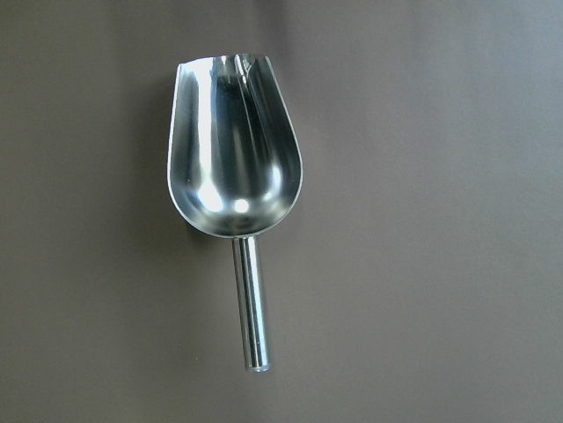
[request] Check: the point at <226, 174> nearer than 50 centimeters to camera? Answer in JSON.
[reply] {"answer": true}
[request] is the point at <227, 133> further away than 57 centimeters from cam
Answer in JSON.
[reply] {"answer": false}
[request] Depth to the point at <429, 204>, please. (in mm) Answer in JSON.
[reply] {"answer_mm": 336}
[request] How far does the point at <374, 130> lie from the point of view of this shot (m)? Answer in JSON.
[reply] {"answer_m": 0.332}
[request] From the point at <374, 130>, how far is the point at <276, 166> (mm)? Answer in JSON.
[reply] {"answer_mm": 90}
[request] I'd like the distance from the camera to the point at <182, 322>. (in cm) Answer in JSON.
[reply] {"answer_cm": 33.6}
